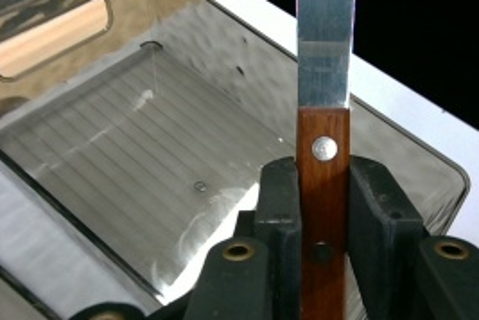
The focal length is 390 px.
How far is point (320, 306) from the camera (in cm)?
9.3
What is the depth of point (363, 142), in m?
0.250
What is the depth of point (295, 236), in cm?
7.3
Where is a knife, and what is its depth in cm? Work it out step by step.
Location: (322, 189)
Opposite edges: (296, 161), (348, 162)
Apparent size = √((348 - 296)² + (162 - 161)²) = 52 px
Real size ≈ 1.3 cm
Distance = focal length · real size / apparent size = 390 · 1.3 / 52 = 9.8 cm
